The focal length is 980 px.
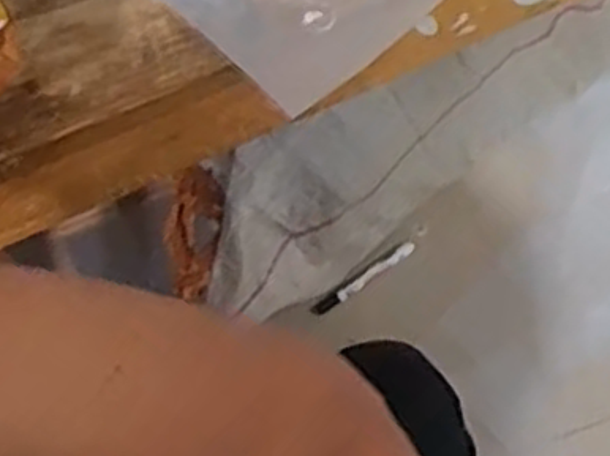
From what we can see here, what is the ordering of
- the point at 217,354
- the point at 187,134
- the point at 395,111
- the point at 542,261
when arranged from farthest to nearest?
the point at 542,261
the point at 395,111
the point at 187,134
the point at 217,354

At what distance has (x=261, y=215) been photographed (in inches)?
38.60

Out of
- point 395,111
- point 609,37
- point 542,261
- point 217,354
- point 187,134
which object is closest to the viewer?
point 217,354

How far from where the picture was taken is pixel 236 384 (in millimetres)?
288

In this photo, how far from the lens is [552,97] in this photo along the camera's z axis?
115.4cm

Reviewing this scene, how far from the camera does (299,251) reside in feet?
3.438

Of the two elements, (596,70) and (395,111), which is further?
(596,70)

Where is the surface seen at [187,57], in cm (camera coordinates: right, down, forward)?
(-5.9, -8.5, 50.0)

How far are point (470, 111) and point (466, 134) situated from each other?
0.182 feet

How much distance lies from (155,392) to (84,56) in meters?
0.272

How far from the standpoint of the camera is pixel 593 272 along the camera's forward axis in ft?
3.942

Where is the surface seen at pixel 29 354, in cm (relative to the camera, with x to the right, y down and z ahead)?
(-7.1, 3.3, 25.5)

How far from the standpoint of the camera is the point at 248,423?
286 mm

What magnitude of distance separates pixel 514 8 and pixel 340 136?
370 millimetres

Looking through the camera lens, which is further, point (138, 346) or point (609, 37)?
point (609, 37)

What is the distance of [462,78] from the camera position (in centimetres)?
98.8

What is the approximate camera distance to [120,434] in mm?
269

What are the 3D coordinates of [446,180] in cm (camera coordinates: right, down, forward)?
(17.0, -5.7, 117.6)

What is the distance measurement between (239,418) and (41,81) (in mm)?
269

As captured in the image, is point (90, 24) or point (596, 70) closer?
point (90, 24)

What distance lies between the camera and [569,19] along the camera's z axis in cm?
103.3

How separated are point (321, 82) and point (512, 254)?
792 mm

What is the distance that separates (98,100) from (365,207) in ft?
1.930
